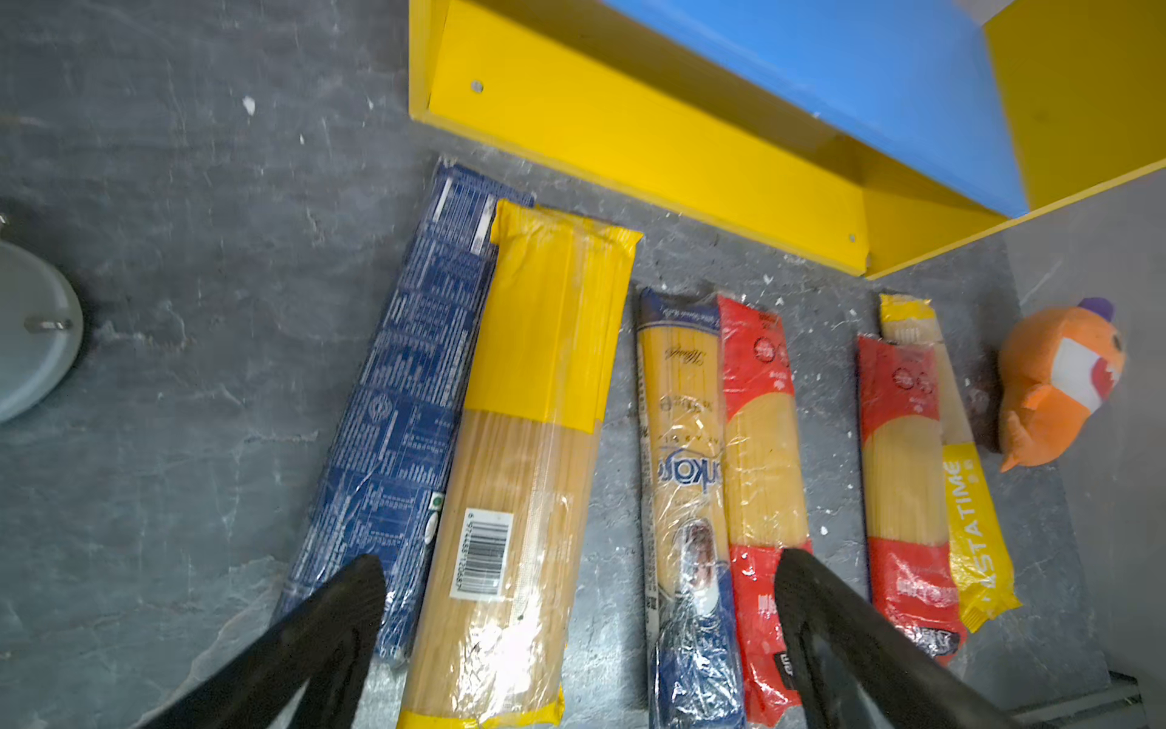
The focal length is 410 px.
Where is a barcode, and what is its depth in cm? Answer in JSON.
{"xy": [483, 545], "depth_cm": 20.5}
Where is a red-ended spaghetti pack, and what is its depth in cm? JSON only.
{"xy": [913, 588], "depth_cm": 35.9}
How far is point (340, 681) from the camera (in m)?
0.080
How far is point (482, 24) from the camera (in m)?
0.330
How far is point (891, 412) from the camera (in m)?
0.398
